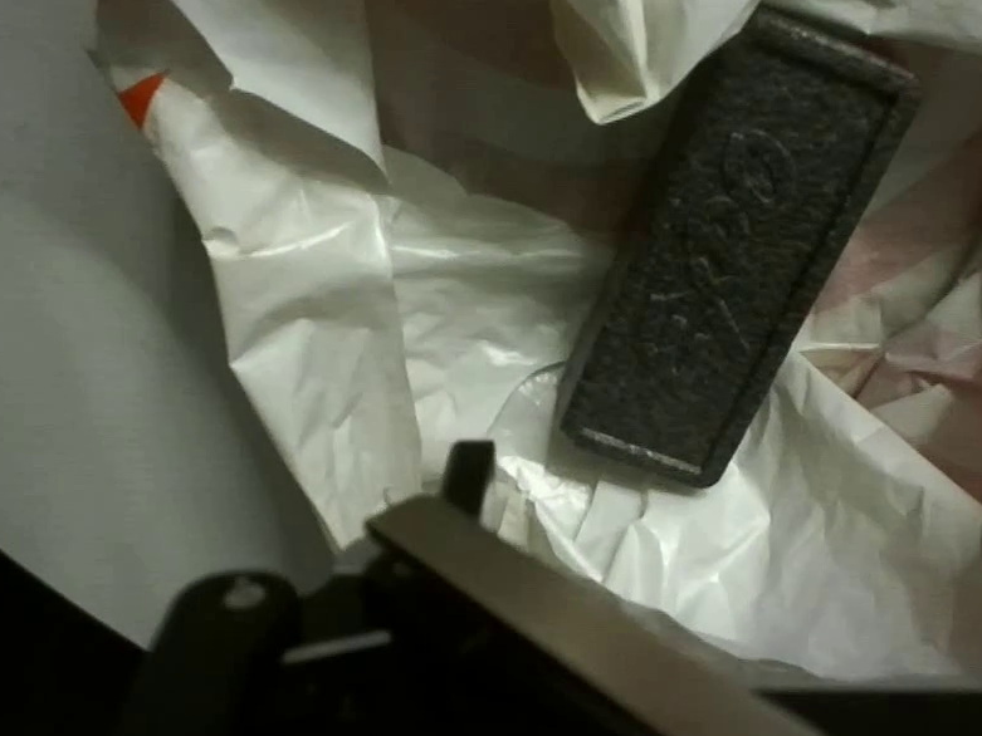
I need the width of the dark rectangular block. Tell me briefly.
The breadth of the dark rectangular block is about 5.0 cm.
